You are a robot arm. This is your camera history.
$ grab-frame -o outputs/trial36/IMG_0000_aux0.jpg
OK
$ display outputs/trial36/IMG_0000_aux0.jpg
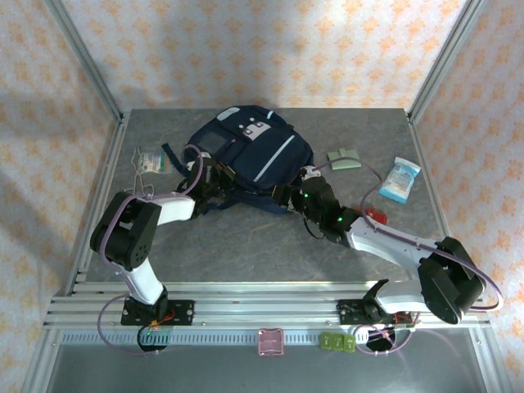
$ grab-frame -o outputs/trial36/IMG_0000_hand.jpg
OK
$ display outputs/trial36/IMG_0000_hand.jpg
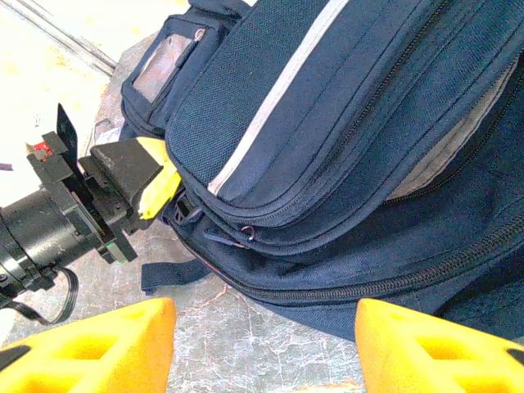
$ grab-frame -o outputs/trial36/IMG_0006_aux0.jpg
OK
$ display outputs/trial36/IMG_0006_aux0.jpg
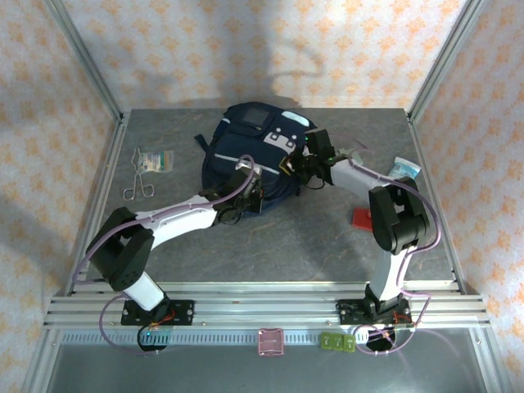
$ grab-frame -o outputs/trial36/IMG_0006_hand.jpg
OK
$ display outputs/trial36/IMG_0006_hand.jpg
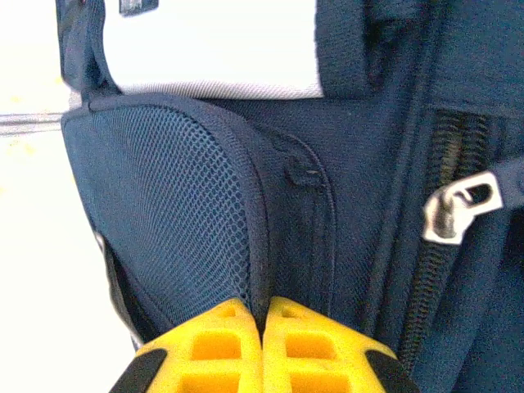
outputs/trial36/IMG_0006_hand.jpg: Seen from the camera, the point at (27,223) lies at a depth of 60.8 cm.
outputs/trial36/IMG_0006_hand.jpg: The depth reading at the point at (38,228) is 61.7 cm.
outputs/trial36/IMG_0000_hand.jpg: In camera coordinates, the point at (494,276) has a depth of 16.4 cm.
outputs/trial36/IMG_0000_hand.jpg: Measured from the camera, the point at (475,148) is 20.3 cm away.
